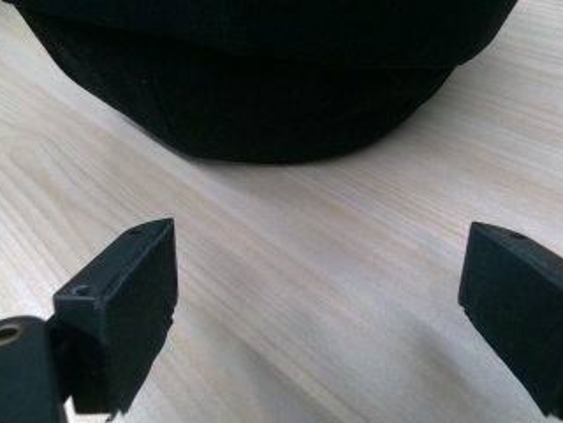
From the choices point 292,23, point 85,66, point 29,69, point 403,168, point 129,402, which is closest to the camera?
point 129,402

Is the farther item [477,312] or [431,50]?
[431,50]

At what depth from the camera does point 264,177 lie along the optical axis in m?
0.157

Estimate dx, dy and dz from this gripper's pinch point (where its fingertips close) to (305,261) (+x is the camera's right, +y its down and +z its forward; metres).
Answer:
(0.000, 0.011, 0.020)

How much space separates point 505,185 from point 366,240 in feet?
0.190

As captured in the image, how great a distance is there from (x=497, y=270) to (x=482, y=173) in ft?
0.256

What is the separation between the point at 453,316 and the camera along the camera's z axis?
4.59 inches

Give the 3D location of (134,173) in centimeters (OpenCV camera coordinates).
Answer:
(-6.4, -1.7, 16.7)

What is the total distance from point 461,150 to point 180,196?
11.6 cm

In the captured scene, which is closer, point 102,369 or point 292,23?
point 102,369

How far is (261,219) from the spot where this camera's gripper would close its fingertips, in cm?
3.6

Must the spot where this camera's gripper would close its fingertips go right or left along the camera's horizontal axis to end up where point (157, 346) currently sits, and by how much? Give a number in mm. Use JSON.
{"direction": "left", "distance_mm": 36}

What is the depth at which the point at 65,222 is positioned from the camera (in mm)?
155

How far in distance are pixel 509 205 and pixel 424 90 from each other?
0.169ft

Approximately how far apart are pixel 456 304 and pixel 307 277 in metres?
0.047

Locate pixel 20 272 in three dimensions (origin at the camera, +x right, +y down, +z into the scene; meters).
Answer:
(-0.098, 0.023, 0.143)

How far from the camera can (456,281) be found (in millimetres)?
123

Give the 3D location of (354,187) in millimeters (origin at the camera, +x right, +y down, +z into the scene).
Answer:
(28, -9, 149)

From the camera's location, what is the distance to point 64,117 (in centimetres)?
19.6

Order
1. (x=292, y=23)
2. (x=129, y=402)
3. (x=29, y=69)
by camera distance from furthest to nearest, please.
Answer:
(x=29, y=69) > (x=292, y=23) > (x=129, y=402)

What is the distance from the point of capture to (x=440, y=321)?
116mm

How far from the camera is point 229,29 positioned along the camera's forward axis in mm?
101

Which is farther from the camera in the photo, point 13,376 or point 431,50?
point 431,50

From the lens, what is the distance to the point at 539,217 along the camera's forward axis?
133mm

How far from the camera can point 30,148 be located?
18.4 centimetres

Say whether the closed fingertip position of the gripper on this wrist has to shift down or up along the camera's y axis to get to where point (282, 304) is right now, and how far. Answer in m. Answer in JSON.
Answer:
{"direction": "down", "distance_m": 0.023}

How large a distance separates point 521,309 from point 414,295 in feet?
0.157
